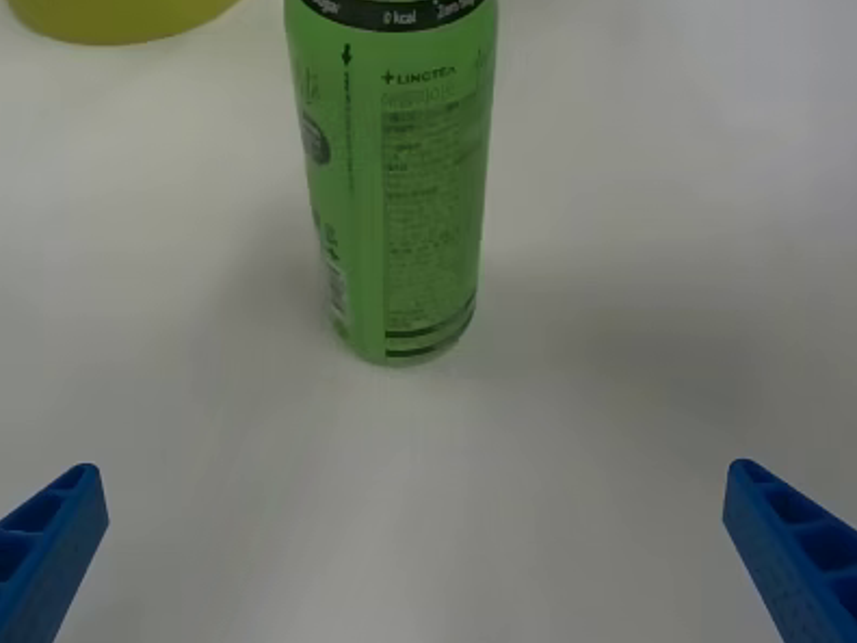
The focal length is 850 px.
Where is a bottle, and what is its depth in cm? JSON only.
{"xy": [390, 31], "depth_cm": 22.5}
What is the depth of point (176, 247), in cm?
38.6
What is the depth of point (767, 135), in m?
0.435
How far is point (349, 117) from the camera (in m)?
0.246
